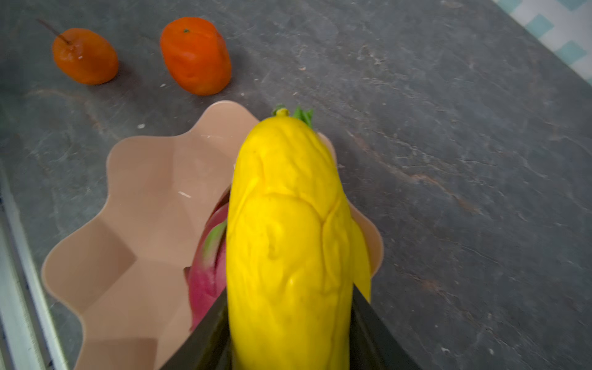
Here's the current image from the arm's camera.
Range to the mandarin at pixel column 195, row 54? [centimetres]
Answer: That's 21.9 cm.
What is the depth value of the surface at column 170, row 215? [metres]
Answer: The surface at column 170, row 215 sits about 0.211 m away.
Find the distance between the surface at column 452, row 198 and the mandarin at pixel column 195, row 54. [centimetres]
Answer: About 33.0 cm apart.
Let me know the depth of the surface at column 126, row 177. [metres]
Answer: Estimated at 0.187 m.
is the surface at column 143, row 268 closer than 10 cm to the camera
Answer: no
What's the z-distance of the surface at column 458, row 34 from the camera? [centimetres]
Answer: Close to 31.6 cm.
